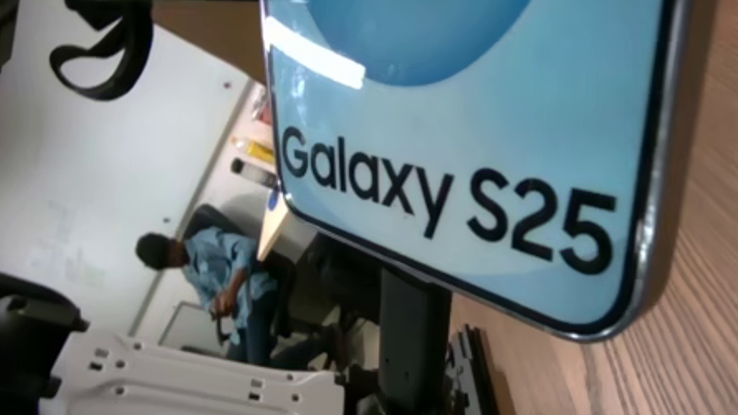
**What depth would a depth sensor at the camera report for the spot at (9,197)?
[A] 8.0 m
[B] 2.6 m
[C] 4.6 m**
[B]

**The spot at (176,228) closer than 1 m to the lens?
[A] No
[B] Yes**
[A]

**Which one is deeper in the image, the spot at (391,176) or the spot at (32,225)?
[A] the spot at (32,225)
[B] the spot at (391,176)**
[A]

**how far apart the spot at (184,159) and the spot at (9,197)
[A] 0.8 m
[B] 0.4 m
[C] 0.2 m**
[A]

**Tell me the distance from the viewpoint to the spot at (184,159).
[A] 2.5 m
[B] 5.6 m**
[A]

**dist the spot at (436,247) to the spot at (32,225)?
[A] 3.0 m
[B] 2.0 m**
[A]

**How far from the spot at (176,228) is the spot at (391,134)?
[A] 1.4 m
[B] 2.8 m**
[B]

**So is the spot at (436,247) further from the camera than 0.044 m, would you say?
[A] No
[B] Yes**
[B]

